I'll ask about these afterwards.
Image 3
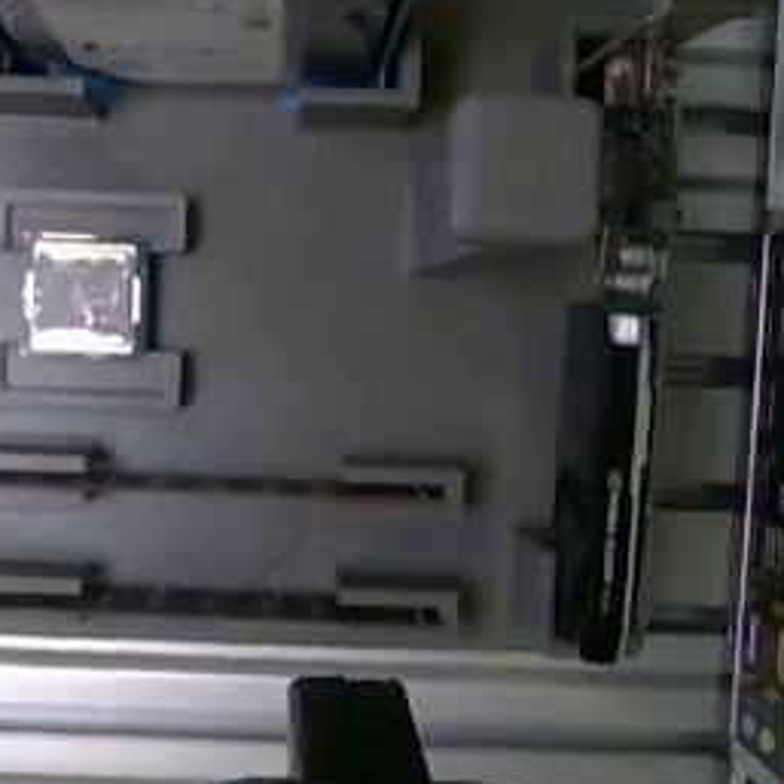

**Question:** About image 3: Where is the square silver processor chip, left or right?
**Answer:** left

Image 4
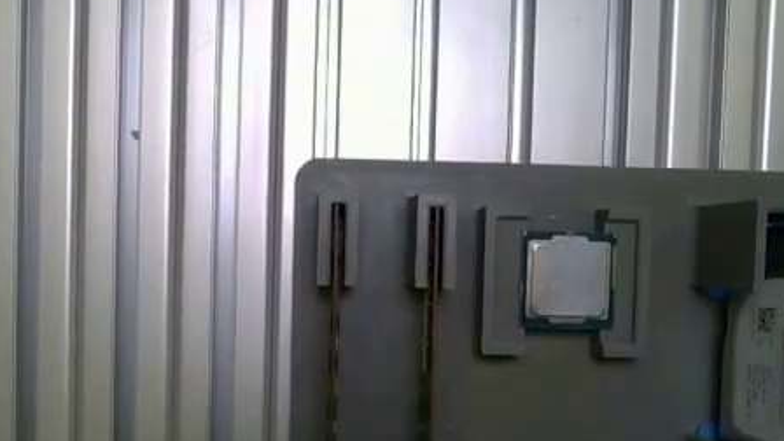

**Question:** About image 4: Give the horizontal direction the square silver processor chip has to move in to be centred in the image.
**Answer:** left

